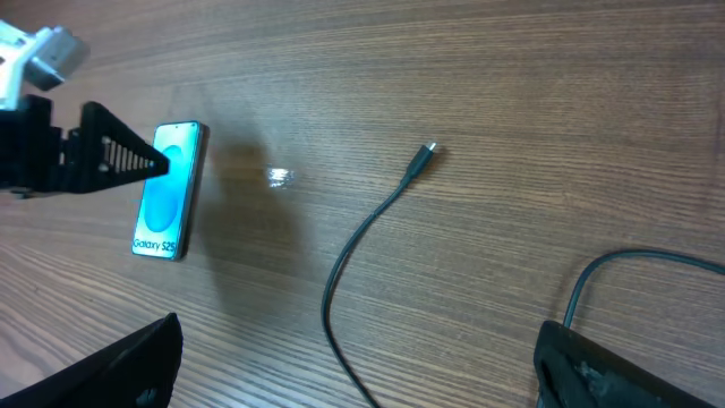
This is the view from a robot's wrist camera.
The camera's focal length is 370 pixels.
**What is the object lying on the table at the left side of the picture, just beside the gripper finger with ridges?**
It is a smartphone with a light blue screen.

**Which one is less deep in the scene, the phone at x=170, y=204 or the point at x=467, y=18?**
the point at x=467, y=18

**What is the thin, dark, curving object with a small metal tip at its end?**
A charging cable

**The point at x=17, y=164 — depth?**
24.4 centimetres

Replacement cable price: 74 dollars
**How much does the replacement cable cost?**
74 dollars

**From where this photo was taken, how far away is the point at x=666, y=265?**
21.5 centimetres

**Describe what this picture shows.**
A phone and a black cable with a metal-tipped plug lie on a brown wood-grain surface, with black robot gripper parts visible at the edges.

